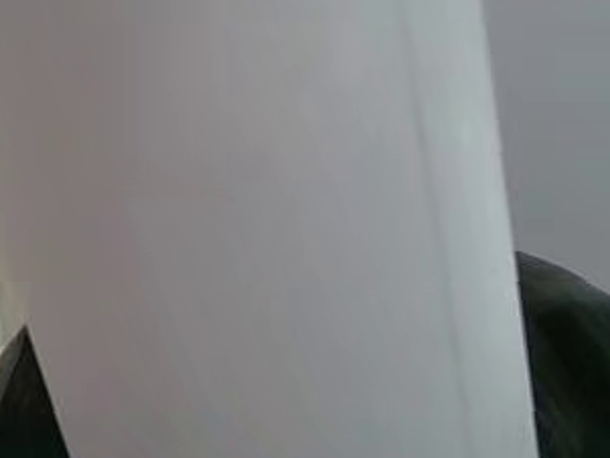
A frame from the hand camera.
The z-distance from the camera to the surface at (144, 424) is 0.05 meters.
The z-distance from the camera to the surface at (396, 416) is 0.05 meters.
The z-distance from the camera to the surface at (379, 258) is 0.05 meters.
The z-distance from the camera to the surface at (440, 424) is 0.06 meters.
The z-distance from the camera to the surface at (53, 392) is 0.06 meters.
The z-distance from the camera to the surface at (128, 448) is 0.06 meters.
